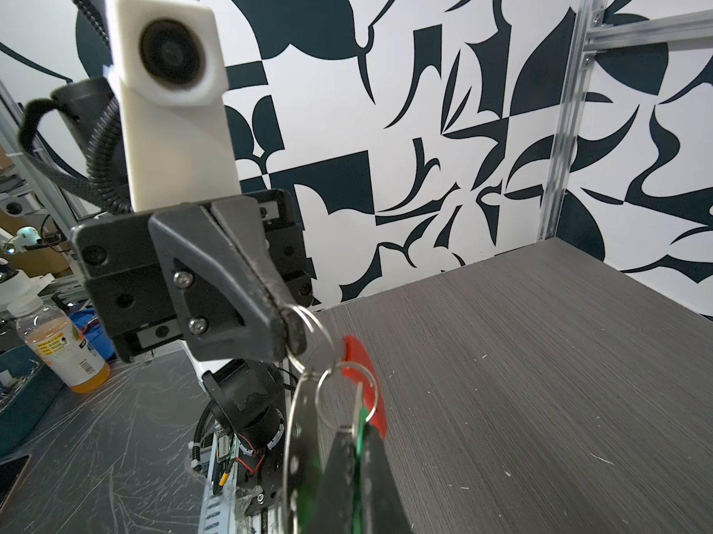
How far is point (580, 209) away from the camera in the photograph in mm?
729

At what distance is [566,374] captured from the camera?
18.34 inches

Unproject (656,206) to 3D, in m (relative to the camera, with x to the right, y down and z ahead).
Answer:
(0.576, -0.109, 0.576)

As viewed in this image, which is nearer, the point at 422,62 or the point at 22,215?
the point at 422,62

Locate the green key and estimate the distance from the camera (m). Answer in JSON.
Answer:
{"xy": [359, 442], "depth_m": 0.084}

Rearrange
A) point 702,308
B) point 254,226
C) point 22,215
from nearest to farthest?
point 254,226 < point 702,308 < point 22,215

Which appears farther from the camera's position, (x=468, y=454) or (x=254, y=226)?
(x=468, y=454)

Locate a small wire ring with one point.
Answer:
[300, 319]

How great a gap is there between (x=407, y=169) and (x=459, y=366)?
399 millimetres

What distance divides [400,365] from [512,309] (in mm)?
256

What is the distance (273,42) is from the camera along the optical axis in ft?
1.642

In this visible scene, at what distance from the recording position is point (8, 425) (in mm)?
492

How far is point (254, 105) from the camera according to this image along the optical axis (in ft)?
1.750

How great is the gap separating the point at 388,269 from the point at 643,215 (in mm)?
533

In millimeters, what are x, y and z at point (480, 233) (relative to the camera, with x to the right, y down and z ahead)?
(327, -83, 794)

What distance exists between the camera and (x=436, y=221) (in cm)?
74.5

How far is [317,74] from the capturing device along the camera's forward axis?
53.7 cm

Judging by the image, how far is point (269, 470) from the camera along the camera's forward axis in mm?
407

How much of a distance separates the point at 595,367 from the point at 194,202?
585mm
